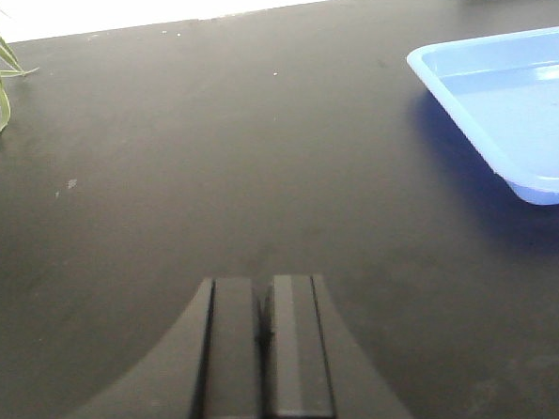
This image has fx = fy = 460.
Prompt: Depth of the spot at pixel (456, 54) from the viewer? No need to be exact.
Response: The spot at pixel (456, 54) sits about 18 inches away.

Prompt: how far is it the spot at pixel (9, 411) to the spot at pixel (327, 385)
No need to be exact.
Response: I'd say 9 inches.

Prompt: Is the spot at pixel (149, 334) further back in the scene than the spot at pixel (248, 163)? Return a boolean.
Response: False

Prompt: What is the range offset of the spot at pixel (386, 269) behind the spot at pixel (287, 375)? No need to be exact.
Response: 8 inches more distance.

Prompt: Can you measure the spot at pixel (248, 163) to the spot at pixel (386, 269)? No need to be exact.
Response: About 6 inches.

